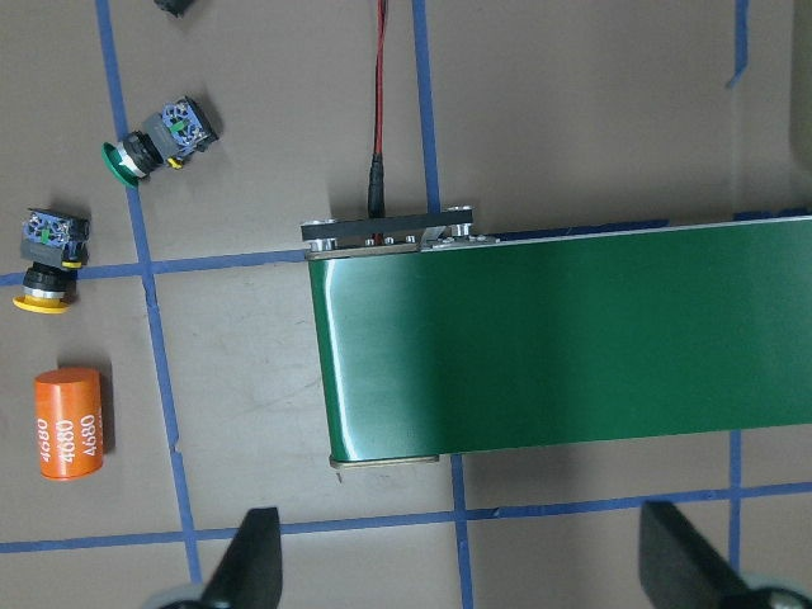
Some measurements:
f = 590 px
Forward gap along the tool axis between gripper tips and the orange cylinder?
In the gripper's forward direction, the gap from the tips to the orange cylinder measures 0.296 m.
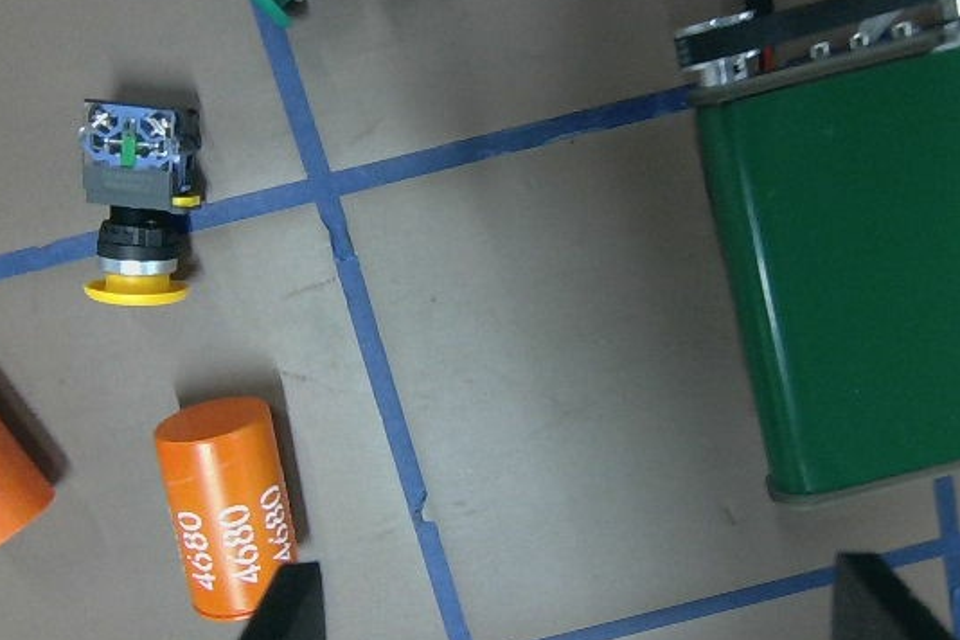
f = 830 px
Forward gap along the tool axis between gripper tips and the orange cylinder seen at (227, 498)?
In the gripper's forward direction, the gap from the tips to the orange cylinder seen at (227, 498) measures 0.166 m.
